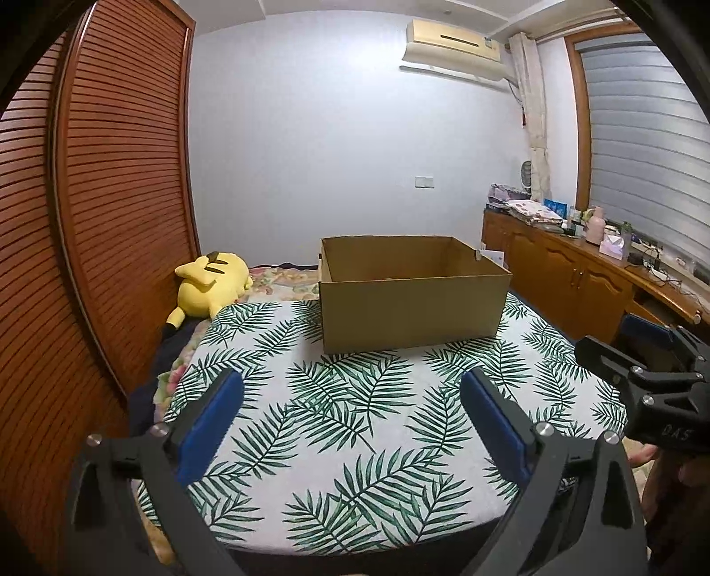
**Question:** I'm checking: the open cardboard box near (411, 295) further than 10 inches from the camera?
1: Yes
2: No
**Answer:** 1: Yes

**Question:** I'm checking: the leaf-print tablecloth near (355, 443) further than 5 inches from the camera?
1: No
2: Yes
**Answer:** 2: Yes

**Question:** I'm checking: the wooden cabinet near (568, 275) further than 90 inches from the camera?
1: No
2: Yes
**Answer:** 1: No

**Question:** I'm checking: the spot at (538, 361) further than 20 inches from the camera?
1: Yes
2: No
**Answer:** 2: No

**Question:** I'm checking: the yellow plush toy near (213, 284) further than 50 inches from the camera?
1: Yes
2: No
**Answer:** 2: No

